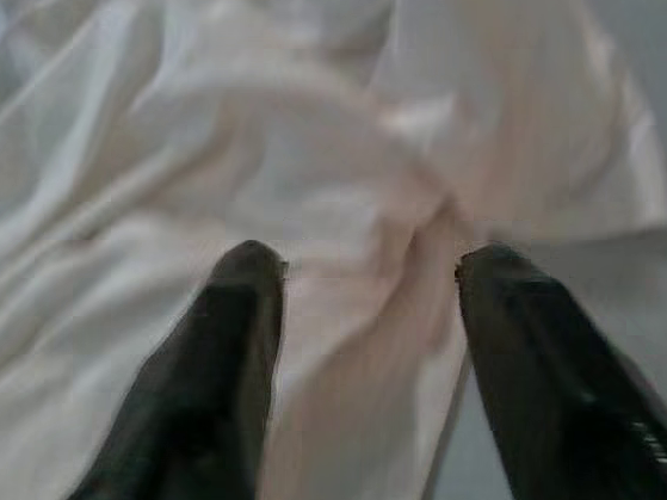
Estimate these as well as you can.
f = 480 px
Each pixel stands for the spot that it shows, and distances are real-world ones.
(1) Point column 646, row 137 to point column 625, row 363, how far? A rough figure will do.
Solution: 8 in
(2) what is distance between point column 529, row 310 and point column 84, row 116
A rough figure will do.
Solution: I get 7 in.
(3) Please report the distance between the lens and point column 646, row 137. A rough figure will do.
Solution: The camera is 9 in from point column 646, row 137.
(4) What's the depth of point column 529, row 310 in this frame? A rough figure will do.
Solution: About 3 in.
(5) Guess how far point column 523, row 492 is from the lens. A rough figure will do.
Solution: Approximately 3 in.
